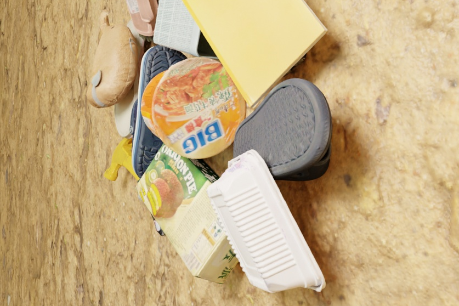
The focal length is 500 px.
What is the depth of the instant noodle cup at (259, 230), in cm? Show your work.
Edges: (245, 151), (317, 291)
Actual size across the view ≈ 19.1 cm
Apparent size = √((317 − 245)² + (291 − 151)²) = 157 px
Depth = focal length × actual size ÷ apparent size = 500 × 19.1 ÷ 157 = 60.8 cm
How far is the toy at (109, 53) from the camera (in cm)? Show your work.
Edges: (107, 12), (91, 105)
Actual size across the view ≈ 19.1 cm
Apparent size = √((107 − 91)² + (105 − 12)²) = 94 px
Depth = focal length × actual size ÷ apparent size = 500 × 19.1 ÷ 94 = 101.6 cm
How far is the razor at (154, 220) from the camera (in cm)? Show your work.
Edges: (141, 190), (160, 236)
Actual size across the view ≈ 9.0 cm
Apparent size = √((160 − 141)² + (236 − 190)²) = 50 px
Depth = focal length × actual size ÷ apparent size = 500 × 9.0 ÷ 50 = 90.0 cm
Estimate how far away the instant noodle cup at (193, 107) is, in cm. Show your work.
Edges: (168, 67), (223, 150)
Actual size across the view ≈ 15.7 cm
Apparent size = √((223 − 168)² + (150 − 67)²) = 100 px
Depth = focal length × actual size ÷ apparent size = 500 × 15.7 ÷ 100 = 78.5 cm
